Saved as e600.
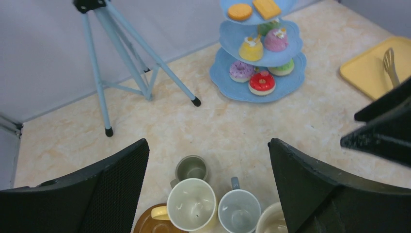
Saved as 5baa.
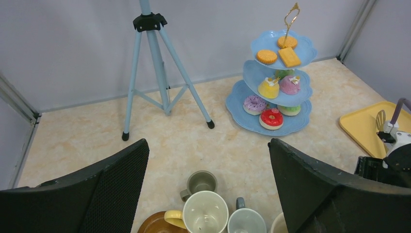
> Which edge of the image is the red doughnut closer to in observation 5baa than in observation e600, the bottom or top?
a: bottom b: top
a: bottom
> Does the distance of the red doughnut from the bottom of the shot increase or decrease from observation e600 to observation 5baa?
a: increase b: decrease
b: decrease
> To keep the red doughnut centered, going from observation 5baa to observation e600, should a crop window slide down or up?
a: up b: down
a: up
